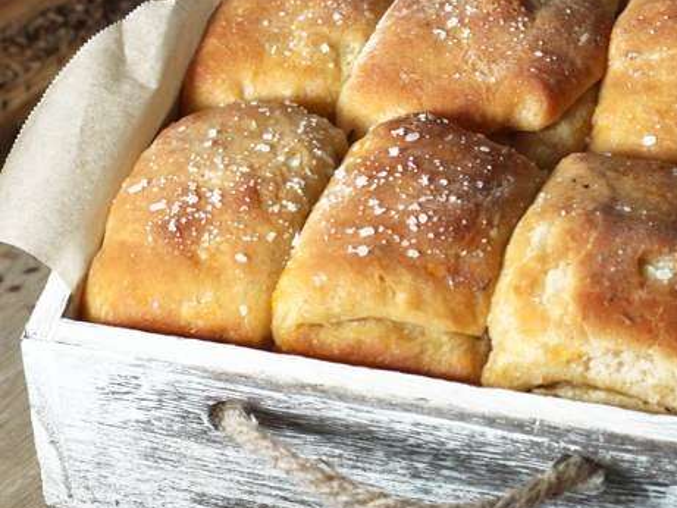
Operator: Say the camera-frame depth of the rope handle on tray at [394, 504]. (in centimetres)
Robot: It's about 59.0 cm away.
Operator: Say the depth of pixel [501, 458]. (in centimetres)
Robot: It's about 59.9 cm away.
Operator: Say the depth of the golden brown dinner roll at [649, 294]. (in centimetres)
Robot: It's about 59.8 cm away.
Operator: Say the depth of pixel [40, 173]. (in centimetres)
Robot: It's about 65.1 cm away.
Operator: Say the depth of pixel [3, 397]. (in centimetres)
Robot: It's about 73.0 cm away.
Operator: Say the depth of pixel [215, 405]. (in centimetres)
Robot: It's about 61.1 cm away.
